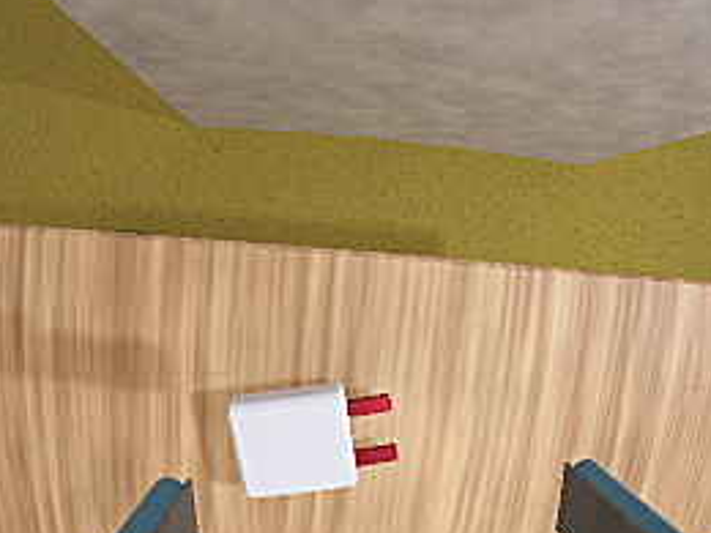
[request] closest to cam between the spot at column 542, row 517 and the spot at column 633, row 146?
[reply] spot at column 542, row 517
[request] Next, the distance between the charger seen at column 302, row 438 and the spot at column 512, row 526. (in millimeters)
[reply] 114
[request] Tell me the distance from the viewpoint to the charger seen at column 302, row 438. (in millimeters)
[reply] 184
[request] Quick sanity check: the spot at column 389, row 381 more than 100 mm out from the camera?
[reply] Yes.
